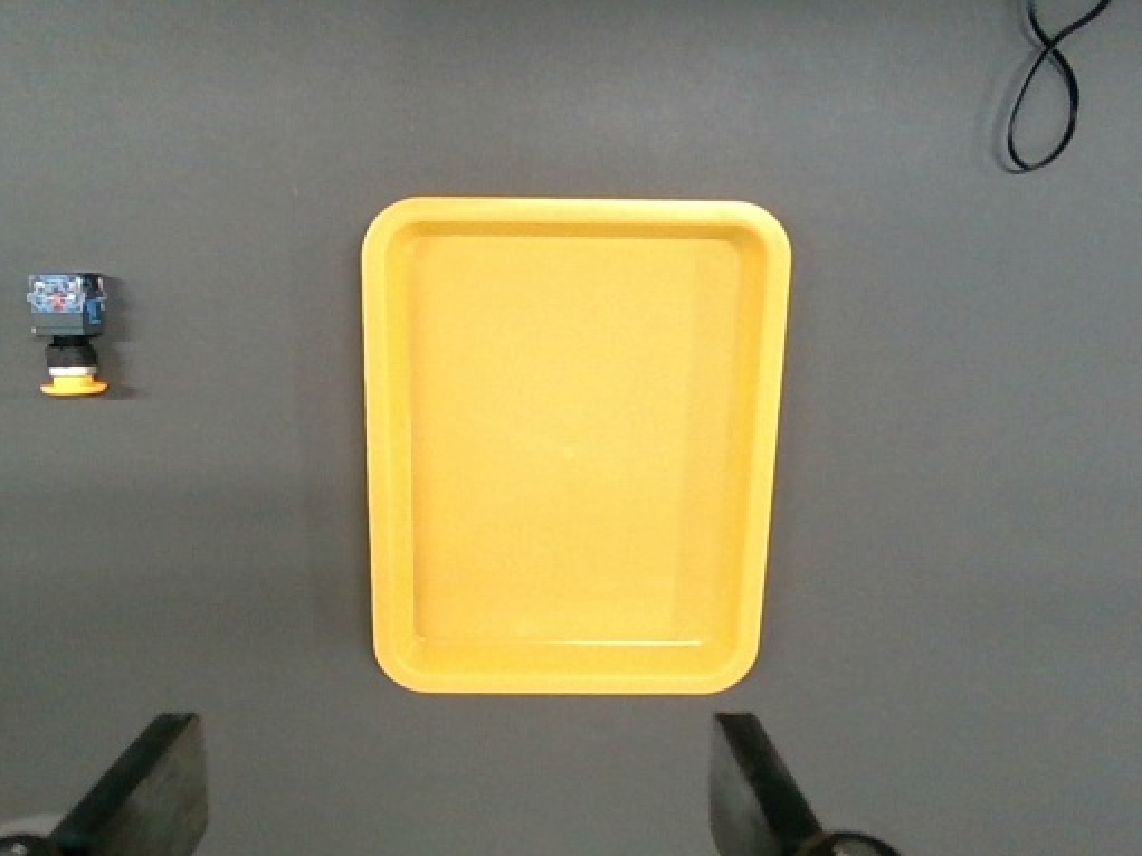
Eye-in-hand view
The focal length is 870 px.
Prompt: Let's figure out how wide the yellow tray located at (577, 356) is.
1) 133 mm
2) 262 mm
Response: 2) 262 mm

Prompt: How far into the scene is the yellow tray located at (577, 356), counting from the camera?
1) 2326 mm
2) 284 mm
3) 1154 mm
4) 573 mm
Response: 4) 573 mm

